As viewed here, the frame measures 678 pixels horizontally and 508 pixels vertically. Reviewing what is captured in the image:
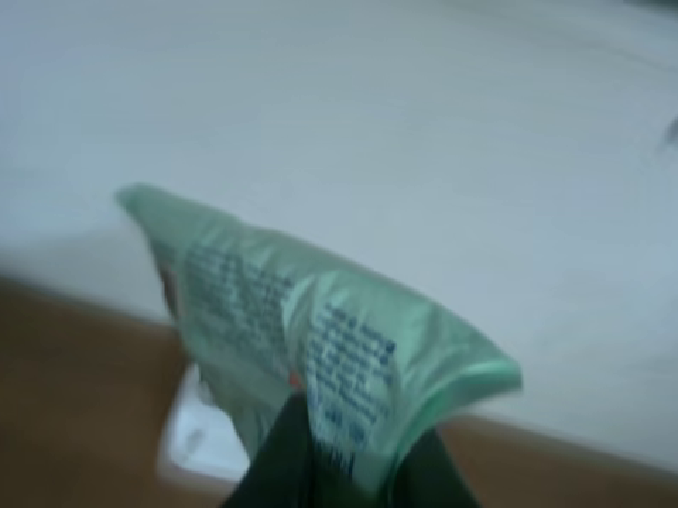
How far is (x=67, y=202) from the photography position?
1.411 ft

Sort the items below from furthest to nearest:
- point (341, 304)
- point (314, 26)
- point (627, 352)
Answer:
1. point (627, 352)
2. point (314, 26)
3. point (341, 304)

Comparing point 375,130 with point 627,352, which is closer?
point 375,130

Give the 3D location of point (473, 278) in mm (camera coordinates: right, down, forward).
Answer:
(118, 22, 398)

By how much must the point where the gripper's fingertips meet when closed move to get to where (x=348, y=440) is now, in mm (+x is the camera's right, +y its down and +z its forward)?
(0, -6, -24)

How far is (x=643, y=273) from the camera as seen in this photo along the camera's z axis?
36.6cm

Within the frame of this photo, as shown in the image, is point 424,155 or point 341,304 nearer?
point 341,304

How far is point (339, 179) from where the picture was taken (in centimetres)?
36.8

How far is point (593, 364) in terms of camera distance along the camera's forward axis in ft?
1.410

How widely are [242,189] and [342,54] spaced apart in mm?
140

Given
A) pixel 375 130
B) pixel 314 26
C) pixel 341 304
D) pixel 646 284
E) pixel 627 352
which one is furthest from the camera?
pixel 627 352

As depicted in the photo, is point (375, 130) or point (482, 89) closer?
point (482, 89)

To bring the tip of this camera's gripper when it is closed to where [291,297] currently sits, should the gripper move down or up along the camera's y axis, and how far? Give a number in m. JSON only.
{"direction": "up", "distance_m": 0.026}

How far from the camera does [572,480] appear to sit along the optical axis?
0.462m

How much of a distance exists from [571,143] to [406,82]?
125 mm

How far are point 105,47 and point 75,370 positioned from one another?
0.286 meters

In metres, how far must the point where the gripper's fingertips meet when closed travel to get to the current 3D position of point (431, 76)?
0.275

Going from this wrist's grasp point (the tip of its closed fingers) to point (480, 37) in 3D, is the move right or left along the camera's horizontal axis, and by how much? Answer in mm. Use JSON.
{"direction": "right", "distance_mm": 90}

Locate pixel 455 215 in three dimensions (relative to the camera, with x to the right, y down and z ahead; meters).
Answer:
(0.094, -0.031, 0.367)

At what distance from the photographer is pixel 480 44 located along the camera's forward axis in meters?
0.296

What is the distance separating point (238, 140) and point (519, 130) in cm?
21.2

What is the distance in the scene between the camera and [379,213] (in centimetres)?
37.9

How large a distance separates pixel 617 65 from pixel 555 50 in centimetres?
4.1

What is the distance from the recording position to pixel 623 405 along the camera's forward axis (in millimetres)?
455

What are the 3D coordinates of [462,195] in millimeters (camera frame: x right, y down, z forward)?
(97, -46, 356)

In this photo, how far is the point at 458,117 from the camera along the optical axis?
32.4 centimetres

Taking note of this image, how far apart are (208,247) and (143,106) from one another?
0.307m
